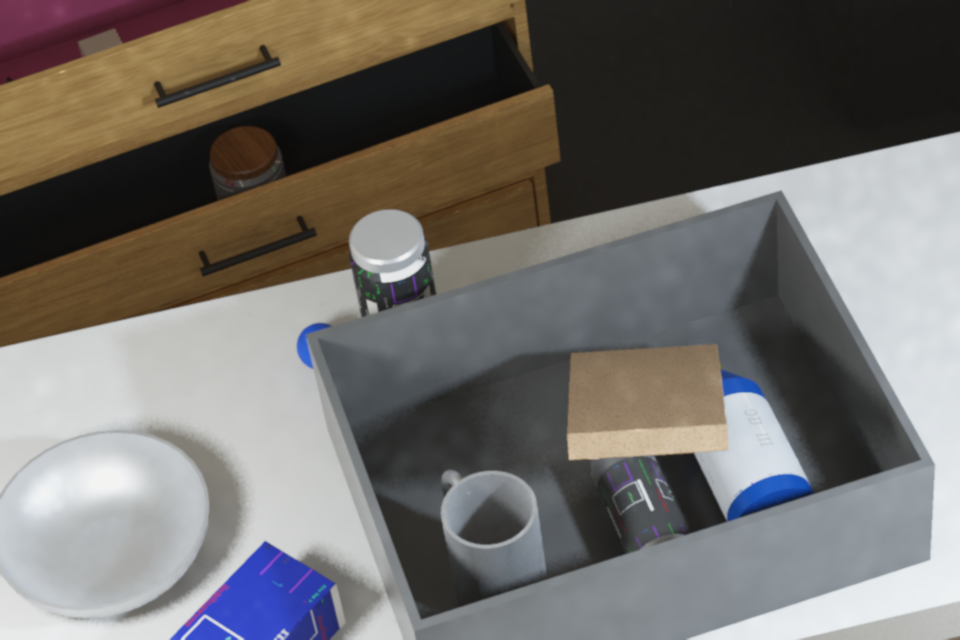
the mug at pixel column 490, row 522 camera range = 2.02 metres
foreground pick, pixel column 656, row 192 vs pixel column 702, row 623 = pixel column 702, row 623
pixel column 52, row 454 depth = 2.11 metres
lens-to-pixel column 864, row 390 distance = 2.02 metres
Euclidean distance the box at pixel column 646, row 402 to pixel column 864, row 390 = 0.18 metres
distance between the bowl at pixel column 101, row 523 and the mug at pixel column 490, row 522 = 0.32 metres
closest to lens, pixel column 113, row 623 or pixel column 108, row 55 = pixel column 113, row 623
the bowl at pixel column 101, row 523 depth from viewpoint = 2.11 metres
